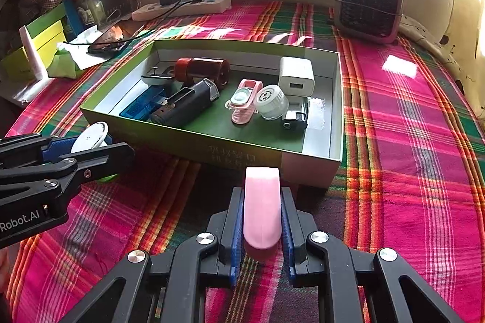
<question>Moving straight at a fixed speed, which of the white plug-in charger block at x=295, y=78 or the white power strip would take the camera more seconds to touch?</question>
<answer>the white power strip</answer>
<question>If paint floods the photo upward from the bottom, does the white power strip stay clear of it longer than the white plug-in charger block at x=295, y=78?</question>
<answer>yes</answer>
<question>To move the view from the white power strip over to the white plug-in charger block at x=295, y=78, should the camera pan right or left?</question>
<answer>right</answer>
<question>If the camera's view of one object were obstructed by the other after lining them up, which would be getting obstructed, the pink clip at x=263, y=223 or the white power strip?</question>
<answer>the white power strip</answer>
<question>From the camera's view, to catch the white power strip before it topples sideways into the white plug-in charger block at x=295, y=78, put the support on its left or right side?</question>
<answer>right</answer>
